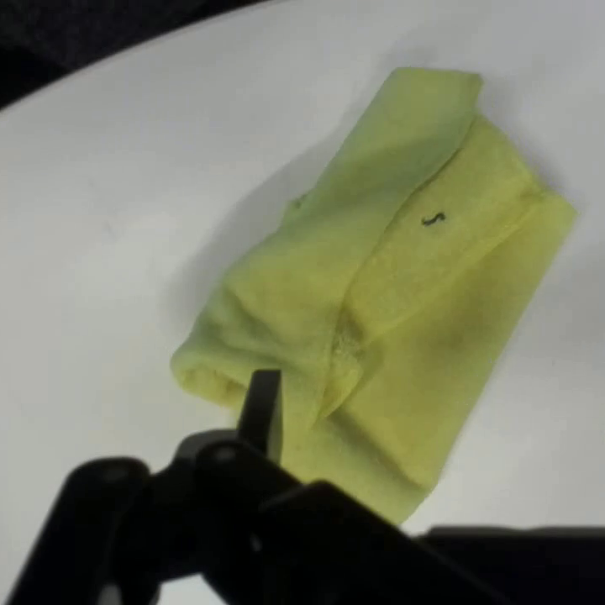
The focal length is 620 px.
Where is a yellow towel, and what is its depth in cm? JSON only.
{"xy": [381, 295], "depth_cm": 29.3}
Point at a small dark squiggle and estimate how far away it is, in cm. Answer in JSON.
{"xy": [434, 219], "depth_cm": 27.5}
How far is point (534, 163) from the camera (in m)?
0.290
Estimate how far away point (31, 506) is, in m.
0.343
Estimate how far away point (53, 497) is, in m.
0.341
